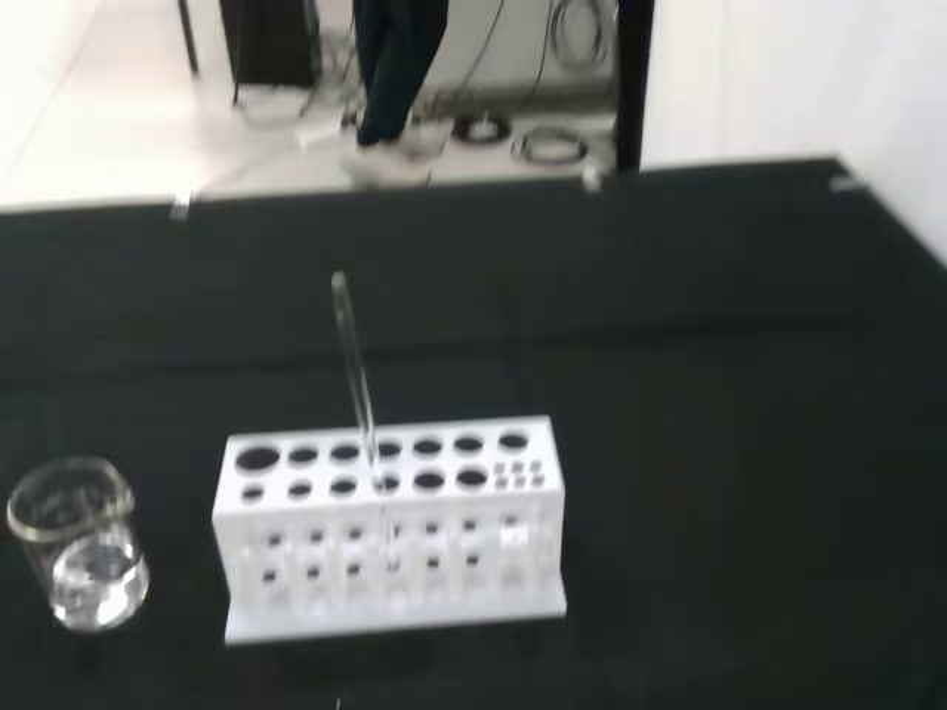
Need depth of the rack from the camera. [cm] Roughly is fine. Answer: 60 cm.
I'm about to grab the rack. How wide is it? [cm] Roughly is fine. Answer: 14 cm.
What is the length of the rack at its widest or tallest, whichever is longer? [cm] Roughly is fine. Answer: 23 cm.
